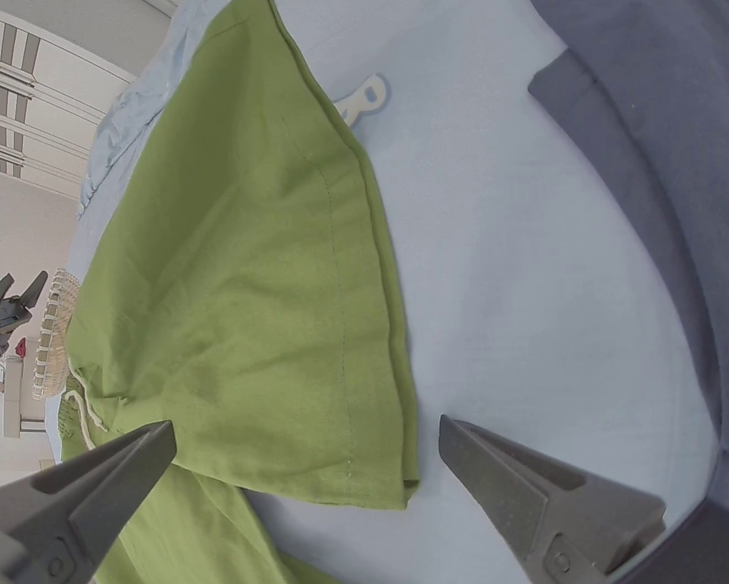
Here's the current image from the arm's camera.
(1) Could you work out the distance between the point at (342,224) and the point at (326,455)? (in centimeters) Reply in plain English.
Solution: The point at (342,224) and the point at (326,455) sit about 10.0 centimeters from each other.
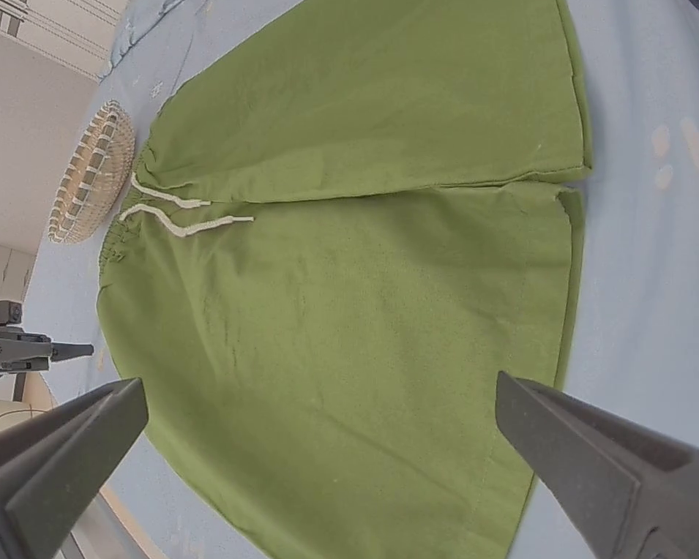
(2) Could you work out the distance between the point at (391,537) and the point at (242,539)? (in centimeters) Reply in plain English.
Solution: The point at (391,537) and the point at (242,539) sit about 13.3 centimeters from each other.
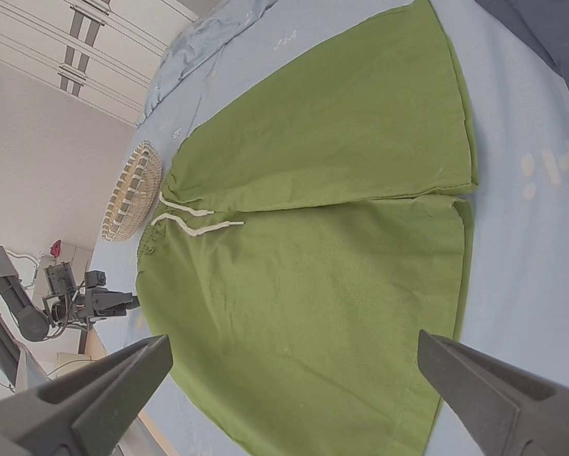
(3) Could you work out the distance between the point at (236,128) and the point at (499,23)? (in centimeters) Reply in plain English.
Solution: The point at (236,128) and the point at (499,23) sit about 32.9 centimeters from each other.
